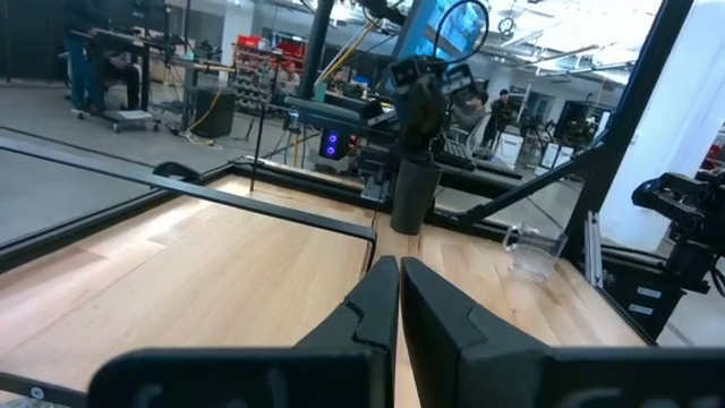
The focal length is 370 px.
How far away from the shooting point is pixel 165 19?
377.8 centimetres

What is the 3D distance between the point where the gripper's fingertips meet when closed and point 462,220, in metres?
0.617

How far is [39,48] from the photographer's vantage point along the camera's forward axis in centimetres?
360.5

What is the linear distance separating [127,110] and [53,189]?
185.2 cm

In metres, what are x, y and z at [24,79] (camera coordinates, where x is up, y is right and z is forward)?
(1.280, -3.415, 3.638)

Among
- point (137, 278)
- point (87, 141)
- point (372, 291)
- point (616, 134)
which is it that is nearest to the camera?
point (372, 291)

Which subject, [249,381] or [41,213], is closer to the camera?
[249,381]

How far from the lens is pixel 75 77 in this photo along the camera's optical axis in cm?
337.4

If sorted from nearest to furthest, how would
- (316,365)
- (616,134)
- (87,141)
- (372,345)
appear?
(316,365), (372,345), (616,134), (87,141)

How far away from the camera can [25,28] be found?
3511mm

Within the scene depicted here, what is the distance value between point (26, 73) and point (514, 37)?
4810 millimetres

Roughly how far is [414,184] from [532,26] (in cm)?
353.6

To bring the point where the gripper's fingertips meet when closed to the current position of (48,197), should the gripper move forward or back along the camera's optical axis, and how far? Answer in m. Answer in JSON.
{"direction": "forward", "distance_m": 1.705}

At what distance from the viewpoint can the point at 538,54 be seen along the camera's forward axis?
136.59 inches

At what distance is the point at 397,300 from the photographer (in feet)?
0.253

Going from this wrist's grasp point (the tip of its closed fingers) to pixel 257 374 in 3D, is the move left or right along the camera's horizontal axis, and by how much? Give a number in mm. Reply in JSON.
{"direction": "left", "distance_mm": 20}

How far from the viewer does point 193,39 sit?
3843mm

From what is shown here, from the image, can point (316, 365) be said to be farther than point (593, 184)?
No

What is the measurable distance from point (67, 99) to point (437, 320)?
177.10 inches

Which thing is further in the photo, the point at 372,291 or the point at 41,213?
the point at 41,213

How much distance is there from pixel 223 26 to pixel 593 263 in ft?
13.934

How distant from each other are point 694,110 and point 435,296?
347.6cm

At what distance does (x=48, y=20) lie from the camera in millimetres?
3546

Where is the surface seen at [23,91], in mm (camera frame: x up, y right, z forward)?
(1069, -3140, 3333)

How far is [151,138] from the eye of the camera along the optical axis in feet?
9.683

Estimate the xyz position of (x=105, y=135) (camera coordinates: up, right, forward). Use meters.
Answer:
(0.560, -2.011, 2.811)

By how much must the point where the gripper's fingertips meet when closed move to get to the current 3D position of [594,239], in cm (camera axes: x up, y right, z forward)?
(-4.0, 41.1, 56.0)
